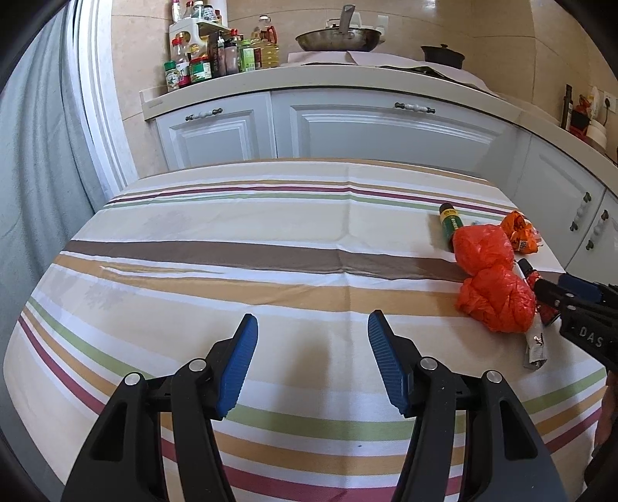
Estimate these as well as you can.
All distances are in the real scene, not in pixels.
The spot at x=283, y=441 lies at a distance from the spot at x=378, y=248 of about 17.3 centimetres.
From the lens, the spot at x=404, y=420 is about 10.4 centimetres away.
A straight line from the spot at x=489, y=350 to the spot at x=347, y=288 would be 12.2 centimetres long.
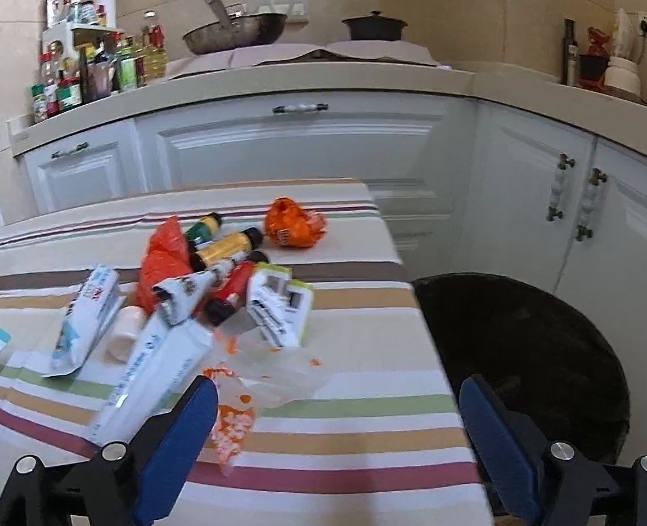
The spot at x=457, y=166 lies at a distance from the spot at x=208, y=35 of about 75.9 centimetres.
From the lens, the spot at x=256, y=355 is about 20.0 centimetres away.
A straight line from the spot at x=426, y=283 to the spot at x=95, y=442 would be 34.3 centimetres long.
